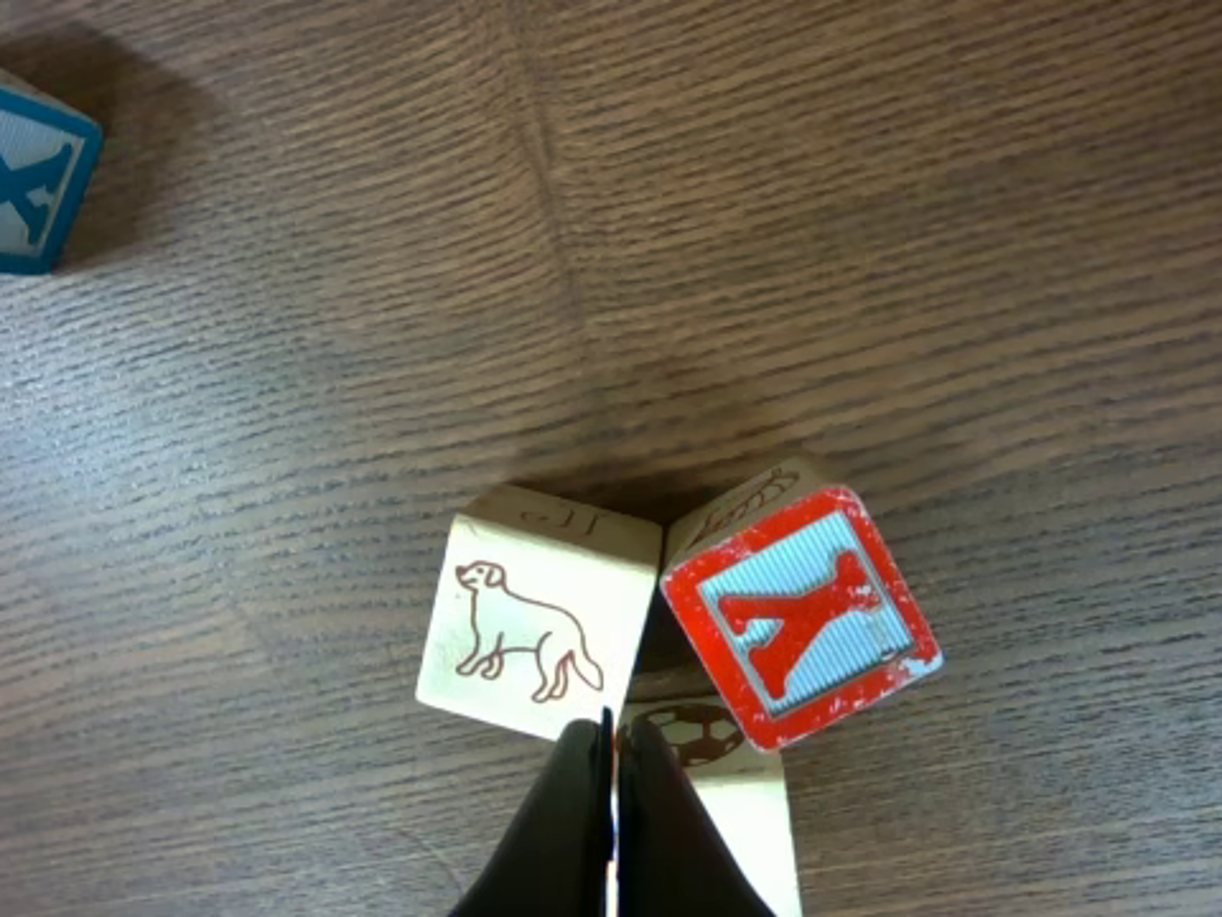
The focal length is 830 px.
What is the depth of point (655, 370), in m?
0.140
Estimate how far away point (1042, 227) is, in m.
0.131
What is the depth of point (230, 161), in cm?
14.1
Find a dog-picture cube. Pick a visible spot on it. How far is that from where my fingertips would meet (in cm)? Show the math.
Where the fingertips would meet: at (611, 759), depth ~ 9.5 cm
Dog-picture cube: at (551, 569), depth ~ 11.6 cm
Ahead = object depth - fingertip depth = 11.6 - 9.5 = 2.1 cm
Right of the fingertips ~ -0.9 cm
Down from the fingertips ~ -1.9 cm
Straight-line distance = sqrt(ahead**2 + right**2 + down**2) = sqrt(2.1**2 + (-0.9)**2 + (-1.9)**2) = 3.0 cm
